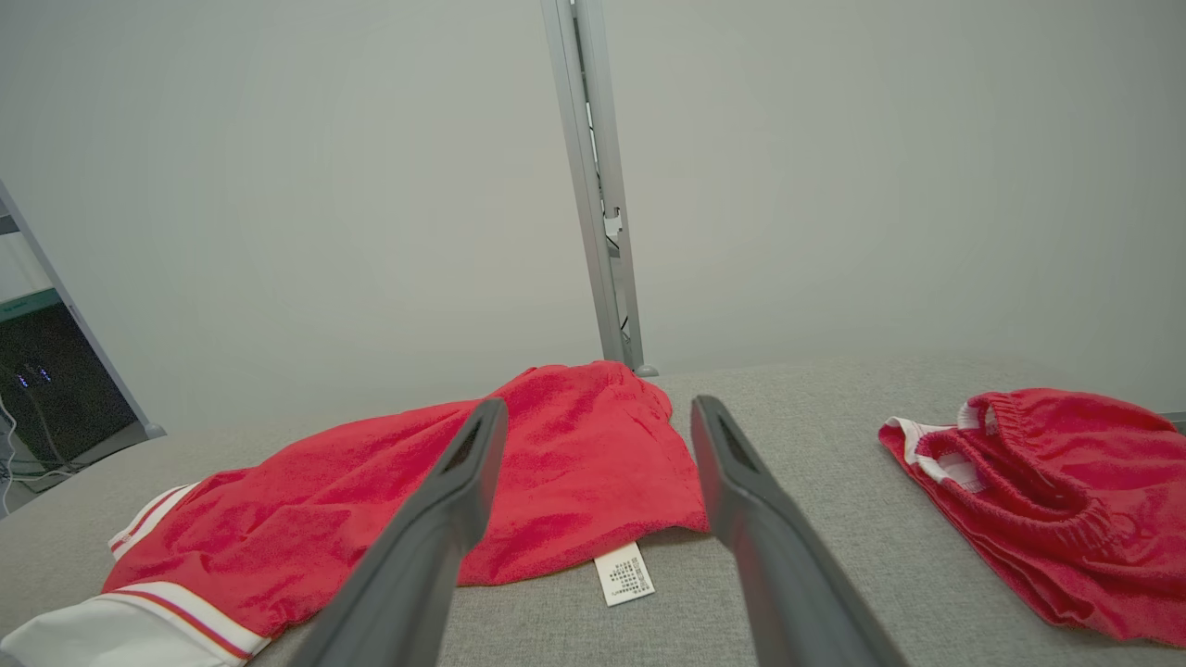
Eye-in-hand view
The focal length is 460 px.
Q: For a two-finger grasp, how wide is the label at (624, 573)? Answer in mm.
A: Approximately 25 millimeters.
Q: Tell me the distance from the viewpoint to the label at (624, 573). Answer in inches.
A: Approximately 9.3 inches.
